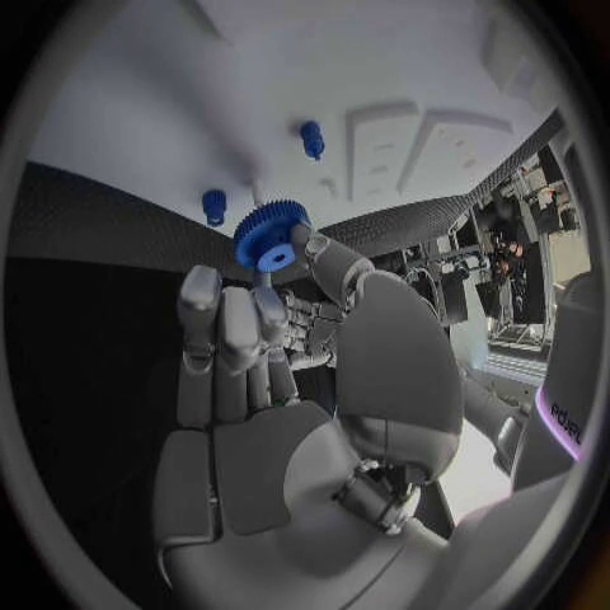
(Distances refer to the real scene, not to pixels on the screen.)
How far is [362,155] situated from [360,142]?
15 mm

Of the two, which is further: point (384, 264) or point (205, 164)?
point (384, 264)

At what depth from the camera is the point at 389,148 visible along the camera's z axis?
107 mm

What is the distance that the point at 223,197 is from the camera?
12.8 centimetres

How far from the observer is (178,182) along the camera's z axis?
9.9 cm

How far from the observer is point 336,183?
0.522ft

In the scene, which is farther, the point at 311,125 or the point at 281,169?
the point at 281,169

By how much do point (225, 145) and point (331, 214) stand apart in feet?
0.544

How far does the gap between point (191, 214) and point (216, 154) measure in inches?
2.78

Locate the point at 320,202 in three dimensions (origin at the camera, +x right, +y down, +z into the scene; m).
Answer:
(0.025, -0.097, 0.190)

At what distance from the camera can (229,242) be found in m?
0.234

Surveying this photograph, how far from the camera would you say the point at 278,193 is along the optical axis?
15.7cm

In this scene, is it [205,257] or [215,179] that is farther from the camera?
[205,257]

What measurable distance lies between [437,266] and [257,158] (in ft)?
4.128

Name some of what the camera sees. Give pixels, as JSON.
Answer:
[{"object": "board", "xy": [179, 115]}, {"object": "gear", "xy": [267, 239]}]

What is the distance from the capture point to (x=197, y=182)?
0.109m

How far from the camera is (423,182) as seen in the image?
0.161 metres

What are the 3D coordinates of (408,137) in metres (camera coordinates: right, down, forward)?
(0.086, -0.106, 0.095)
